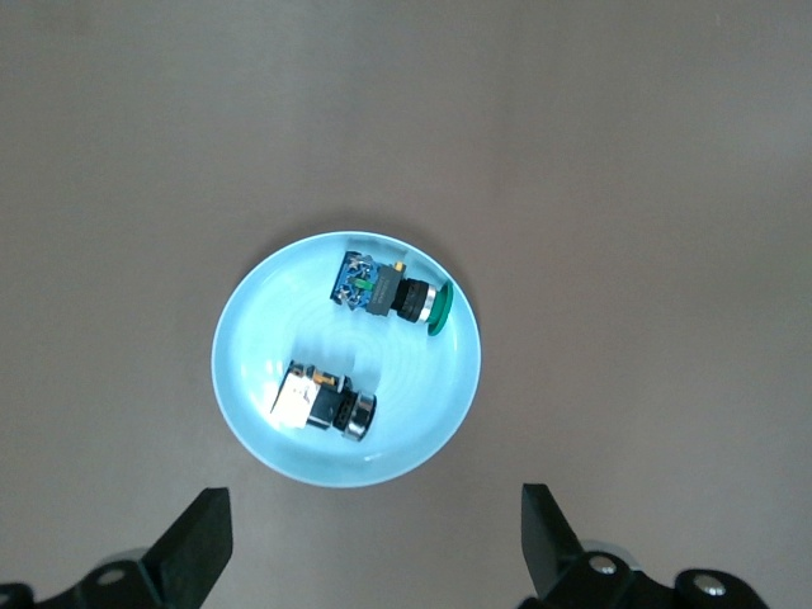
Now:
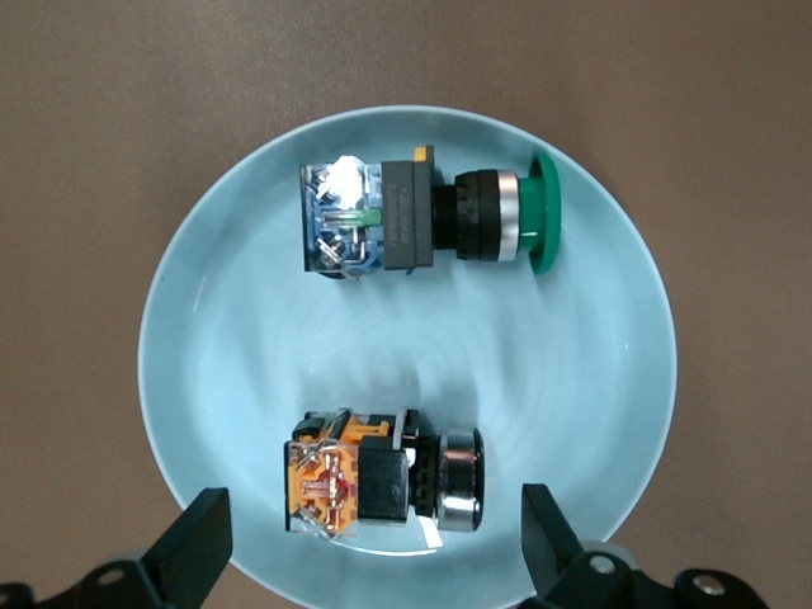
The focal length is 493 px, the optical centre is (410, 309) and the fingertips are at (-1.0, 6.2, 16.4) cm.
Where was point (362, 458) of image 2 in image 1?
[320, 391]
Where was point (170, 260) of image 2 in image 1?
[264, 264]
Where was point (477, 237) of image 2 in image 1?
[410, 311]
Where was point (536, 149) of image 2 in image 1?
[448, 280]
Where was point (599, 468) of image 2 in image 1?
[421, 435]
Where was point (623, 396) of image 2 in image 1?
[445, 404]
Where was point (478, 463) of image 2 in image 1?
[372, 412]
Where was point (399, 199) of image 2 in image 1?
[383, 284]
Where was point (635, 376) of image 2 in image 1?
[454, 396]
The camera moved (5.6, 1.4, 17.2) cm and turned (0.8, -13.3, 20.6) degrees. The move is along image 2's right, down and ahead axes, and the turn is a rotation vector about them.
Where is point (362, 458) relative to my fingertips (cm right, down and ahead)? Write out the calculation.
In image 1: (320, 391)
Lens distortion: small
Without the rotation = (320, 391) rotated by (-0.8, 13.3, -20.6) degrees = (468, 403)
Disparity in x = 468 - 362 = 106 px
Pixels from centre = 468 - 410 = 58 px
Depth = (focal length × move right - pixels from centre × move ahead) / disparity = (493 × 5.6 - 58 × 17.2) / 106 = (2760.8 - 997.6) / 106 = 1763.2 / 106 = 16.6 cm
Right of the camera = (x - centre x) × depth / focal length = (362 - 410) × 16.6 / 493 = -1.6 cm
Down from the camera = (y - centre y) × depth / focal length = (458 - 309) × 16.6 / 493 = 5.0 cm
From the fingertips = (right, down, depth) - fingertips = (-1.6, 5.0, 16.6) - (-1.0, 6.2, 16.4) = (-0.6, -1.2, 0.2) cm
Between the fingers? maybe
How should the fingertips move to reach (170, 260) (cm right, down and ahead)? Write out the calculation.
In image 1: (264, 264)
Lens distortion: small
Without the rotation = (264, 264) rotated by (-0.8, 13.3, -20.6) degrees = (375, 305)
Disparity in x = 375 - 170 = 205 px
Pixels from centre = 375 - 410 = -35 px
Depth = (focal length × move right - pixels from centre × move ahead) / disparity = (493 × 5.6 - (-35) × 17.2) / 205 = (2760.8 - (-602)) / 205 = 3362.8 / 205 = 16.4 cm
Right of the camera = (x - centre x) × depth / focal length = (170 - 410) × 16.4 / 493 = -8.0 cm
Down from the camera = (y - centre y) × depth / focal length = (260 - 309) × 16.4 / 493 = -1.6 cm
From the fingertips = (right, down, depth) - fingertips = (-8.0, -1.6, 16.4) - (-1.0, 6.2, 16.4) = (-7.0, -7.8, 0.0) cm
Between the fingers? no
